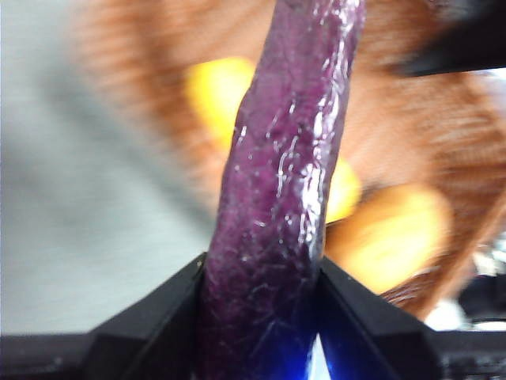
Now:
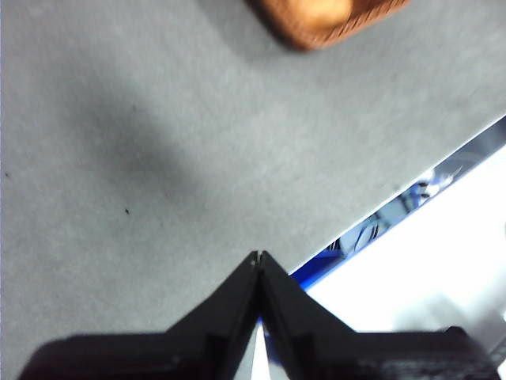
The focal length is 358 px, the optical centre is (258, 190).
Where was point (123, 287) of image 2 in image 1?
out of view
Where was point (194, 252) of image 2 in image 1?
out of view
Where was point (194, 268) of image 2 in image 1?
out of view
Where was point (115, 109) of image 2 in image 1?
out of view
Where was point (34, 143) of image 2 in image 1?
out of view
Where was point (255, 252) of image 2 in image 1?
on the gripper
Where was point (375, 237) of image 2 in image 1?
out of view
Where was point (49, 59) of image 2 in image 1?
out of view
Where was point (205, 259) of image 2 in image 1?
out of view
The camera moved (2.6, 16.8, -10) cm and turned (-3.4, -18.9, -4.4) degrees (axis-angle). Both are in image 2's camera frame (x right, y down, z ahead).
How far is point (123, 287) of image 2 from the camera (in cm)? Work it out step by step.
Same point in image 1: out of view, so can't triangulate
Depth by eye ≈ 35.8 cm
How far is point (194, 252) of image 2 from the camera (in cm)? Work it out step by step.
Same point in image 1: out of view, so can't triangulate
Depth by eye ≈ 38.0 cm
